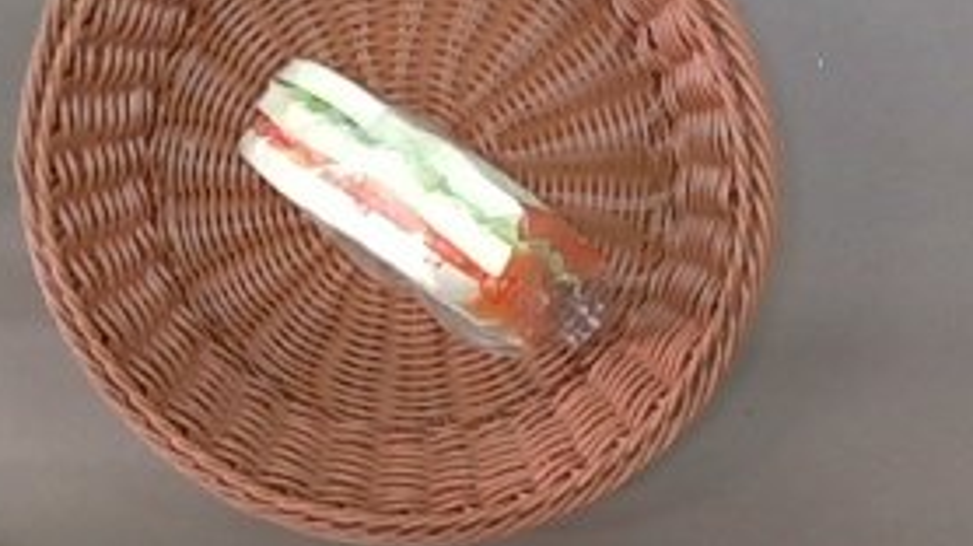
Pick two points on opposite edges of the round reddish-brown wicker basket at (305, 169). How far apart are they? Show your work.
True span ≈ 29.2 cm
Edge pixels: (19, 169), (775, 169)
Span in pixels = 775 - 19 = 756 px
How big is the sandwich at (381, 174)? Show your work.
True span ≈ 16.3 cm
Edge pixels: (270, 88), (589, 334)
Span in pixels = √((589 - 270)² + (334 - 88)²) = 403 px
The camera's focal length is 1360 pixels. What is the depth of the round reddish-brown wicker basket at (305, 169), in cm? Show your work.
Depth = focal length × true span / span in pixels = 1360 × 29.2 / 756 = 52.5 cm
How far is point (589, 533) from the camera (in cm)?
61.4
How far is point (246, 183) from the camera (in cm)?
56.7
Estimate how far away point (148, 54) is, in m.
0.548
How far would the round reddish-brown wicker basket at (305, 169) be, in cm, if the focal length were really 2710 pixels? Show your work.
Depth = focal length × true span / span in pixels = 2710 × 29.2 / 756 = 104.7 cm
